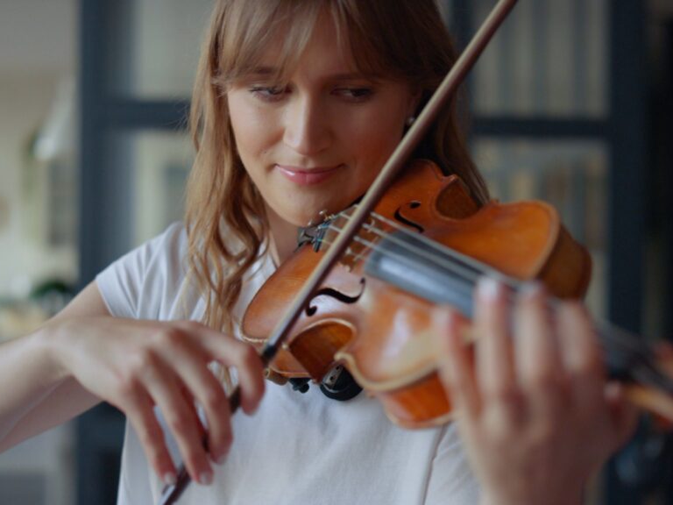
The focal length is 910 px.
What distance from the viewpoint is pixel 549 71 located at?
269 cm

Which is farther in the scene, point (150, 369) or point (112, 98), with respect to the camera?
point (112, 98)

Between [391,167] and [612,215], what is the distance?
77.6 inches

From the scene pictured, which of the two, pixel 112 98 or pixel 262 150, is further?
pixel 112 98

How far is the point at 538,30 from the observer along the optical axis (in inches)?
107

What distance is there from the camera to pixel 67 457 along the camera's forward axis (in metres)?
3.47

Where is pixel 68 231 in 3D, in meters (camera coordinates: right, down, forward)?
(-2.06, -0.17, 7.10)

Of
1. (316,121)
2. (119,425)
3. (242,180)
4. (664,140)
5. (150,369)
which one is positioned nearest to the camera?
(150,369)

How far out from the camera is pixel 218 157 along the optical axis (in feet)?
3.39

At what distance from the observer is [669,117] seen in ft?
14.9

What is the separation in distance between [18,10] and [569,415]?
16.7 ft

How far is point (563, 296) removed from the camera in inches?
24.7

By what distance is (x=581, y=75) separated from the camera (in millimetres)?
2649

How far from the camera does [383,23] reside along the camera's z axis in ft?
2.85

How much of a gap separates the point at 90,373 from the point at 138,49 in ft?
6.38

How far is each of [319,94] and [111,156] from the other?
171 cm

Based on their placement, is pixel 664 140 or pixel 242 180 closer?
pixel 242 180

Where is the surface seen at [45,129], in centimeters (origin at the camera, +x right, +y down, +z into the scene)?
(-187, -79, 592)

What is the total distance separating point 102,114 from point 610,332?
6.88 feet

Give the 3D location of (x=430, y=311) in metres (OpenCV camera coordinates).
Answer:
(0.07, 0.04, 0.65)

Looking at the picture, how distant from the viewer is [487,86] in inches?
104

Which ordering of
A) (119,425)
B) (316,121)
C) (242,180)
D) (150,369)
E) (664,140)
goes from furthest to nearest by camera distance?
(664,140) > (119,425) > (242,180) > (316,121) > (150,369)

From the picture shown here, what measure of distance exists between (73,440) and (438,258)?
198 centimetres
